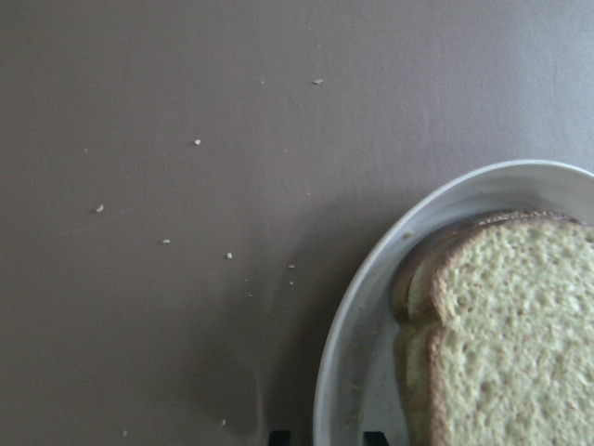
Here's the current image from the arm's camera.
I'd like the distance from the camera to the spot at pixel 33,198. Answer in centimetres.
14.3 centimetres
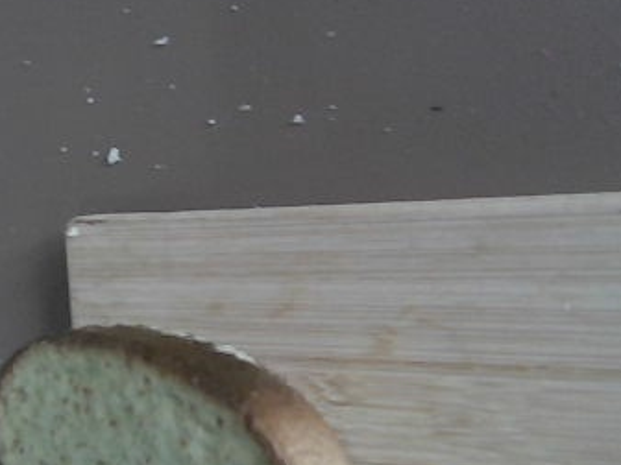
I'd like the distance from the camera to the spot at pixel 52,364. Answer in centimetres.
16.4 centimetres
